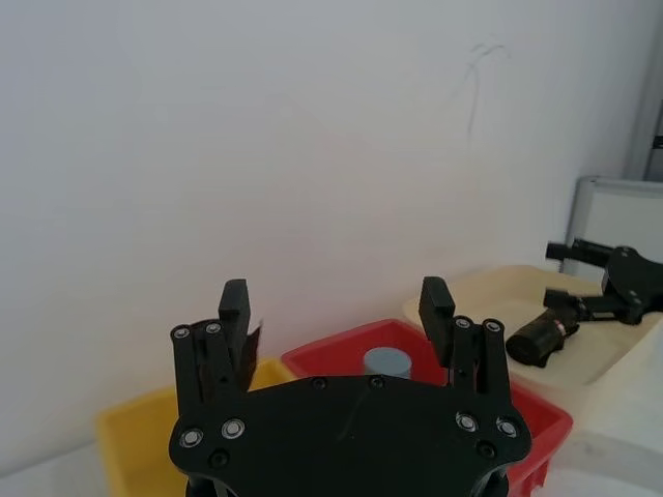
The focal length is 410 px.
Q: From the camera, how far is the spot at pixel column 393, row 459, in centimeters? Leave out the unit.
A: 10.2
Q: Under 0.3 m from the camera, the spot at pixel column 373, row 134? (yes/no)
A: no
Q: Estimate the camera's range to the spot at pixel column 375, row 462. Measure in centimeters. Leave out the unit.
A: 10.2
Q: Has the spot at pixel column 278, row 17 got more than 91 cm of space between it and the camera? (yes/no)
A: no
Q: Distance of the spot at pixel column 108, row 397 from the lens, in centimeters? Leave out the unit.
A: 41.7
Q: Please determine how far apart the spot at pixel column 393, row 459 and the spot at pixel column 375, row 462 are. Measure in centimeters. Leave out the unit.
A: 0.5
